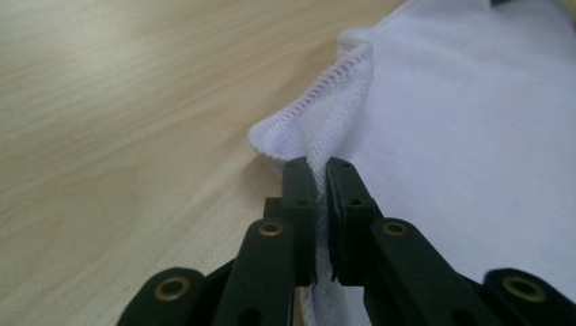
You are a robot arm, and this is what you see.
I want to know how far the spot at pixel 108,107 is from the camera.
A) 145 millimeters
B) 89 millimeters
A)
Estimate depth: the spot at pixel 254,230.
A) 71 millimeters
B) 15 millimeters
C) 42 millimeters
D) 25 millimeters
A)
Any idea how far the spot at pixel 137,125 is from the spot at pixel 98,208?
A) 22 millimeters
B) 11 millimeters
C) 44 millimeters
C)
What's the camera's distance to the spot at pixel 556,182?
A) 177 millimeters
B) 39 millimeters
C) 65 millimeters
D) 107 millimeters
A)
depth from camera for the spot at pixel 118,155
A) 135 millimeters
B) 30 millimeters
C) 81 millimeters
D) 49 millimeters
A)
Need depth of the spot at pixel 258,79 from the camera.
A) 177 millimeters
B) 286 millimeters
A)
